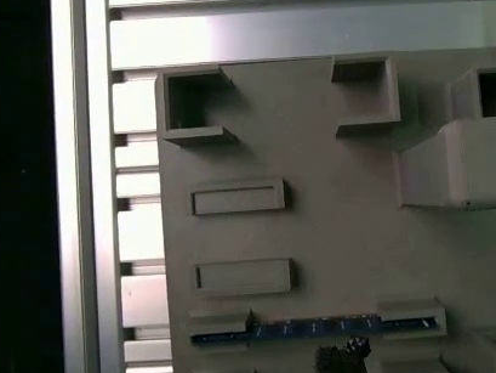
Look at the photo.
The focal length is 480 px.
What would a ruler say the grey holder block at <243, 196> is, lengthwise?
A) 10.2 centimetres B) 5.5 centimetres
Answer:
B
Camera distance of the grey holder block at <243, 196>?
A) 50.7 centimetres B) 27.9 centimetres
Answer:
B
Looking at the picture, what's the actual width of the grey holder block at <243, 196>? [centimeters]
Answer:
1.8 centimetres
